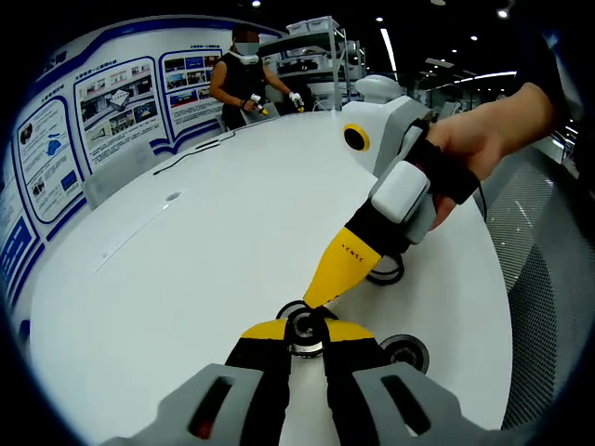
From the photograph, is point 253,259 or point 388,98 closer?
point 388,98

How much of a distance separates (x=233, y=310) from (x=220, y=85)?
1440mm

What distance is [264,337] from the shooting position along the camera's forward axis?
84 mm

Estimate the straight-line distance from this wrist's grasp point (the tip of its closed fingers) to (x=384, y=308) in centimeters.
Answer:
7.2

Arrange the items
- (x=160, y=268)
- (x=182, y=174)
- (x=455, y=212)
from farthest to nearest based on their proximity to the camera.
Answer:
(x=182, y=174) → (x=455, y=212) → (x=160, y=268)

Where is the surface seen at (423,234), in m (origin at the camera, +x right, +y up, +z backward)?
(0.071, -0.004, -0.102)

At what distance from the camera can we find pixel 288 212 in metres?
0.271

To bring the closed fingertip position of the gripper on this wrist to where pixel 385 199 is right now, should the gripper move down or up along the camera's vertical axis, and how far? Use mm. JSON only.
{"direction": "up", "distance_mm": 72}

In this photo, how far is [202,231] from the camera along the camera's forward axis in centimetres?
25.7

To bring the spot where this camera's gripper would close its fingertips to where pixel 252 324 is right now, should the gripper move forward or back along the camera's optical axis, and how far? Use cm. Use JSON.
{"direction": "forward", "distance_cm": 3.2}

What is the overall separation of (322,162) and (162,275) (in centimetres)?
37.0

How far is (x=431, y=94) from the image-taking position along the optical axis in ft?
13.816

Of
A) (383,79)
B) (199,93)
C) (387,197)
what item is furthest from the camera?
(199,93)

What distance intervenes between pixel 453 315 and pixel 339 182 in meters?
0.266

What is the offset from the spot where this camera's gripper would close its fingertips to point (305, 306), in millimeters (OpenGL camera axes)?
(-2, 4, -13)

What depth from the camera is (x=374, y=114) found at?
120mm

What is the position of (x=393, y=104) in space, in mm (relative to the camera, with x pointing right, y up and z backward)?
(66, 91, -114)

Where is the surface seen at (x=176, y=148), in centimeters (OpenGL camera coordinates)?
(-145.8, 91.2, -177.5)

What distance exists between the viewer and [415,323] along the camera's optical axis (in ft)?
0.424

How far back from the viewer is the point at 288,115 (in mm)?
1362

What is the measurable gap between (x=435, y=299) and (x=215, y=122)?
2.779m

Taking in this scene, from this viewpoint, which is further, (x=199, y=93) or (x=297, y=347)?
(x=199, y=93)

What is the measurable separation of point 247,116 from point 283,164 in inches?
44.26

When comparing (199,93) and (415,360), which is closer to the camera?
(415,360)

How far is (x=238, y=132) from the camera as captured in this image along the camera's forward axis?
3.168 ft

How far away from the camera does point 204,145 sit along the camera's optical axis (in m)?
0.796

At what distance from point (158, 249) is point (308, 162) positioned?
0.344 metres
